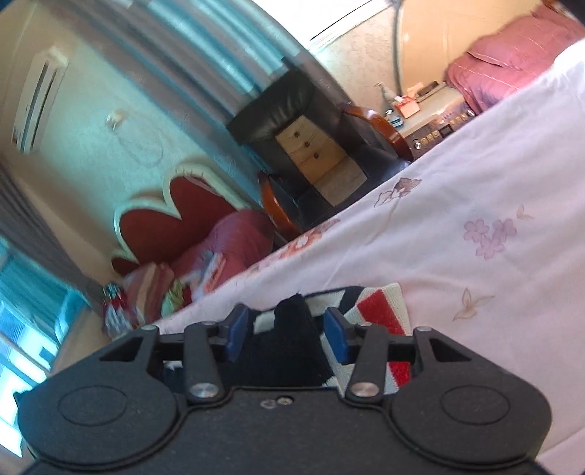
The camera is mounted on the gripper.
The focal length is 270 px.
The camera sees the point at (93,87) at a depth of 1.138 m.
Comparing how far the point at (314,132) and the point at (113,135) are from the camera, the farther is the point at (113,135).
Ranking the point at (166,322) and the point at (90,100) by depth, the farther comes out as the point at (90,100).
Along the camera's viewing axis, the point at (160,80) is 1.084 m out.
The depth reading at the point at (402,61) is 1.023 m.
